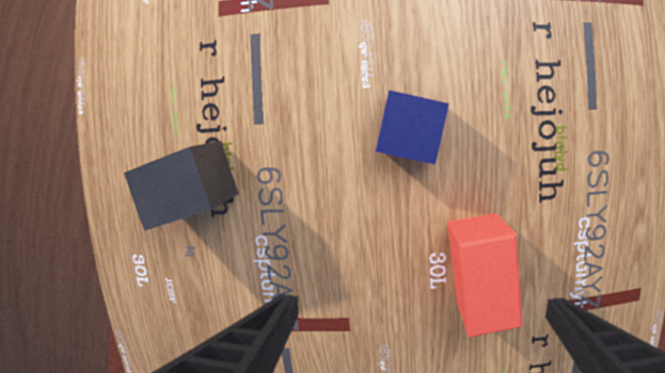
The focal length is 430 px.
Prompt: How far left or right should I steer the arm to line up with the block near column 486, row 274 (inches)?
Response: Close to 1.4in right.

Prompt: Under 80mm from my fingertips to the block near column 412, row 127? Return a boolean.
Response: false

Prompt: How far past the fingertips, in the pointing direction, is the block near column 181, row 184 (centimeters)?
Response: 8.2cm more.

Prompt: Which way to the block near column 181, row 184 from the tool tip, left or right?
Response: Hmm, left.

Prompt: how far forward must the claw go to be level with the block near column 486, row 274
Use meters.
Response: 0.079m more.

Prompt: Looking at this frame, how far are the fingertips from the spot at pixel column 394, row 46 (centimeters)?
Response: I estimate 15.3cm.

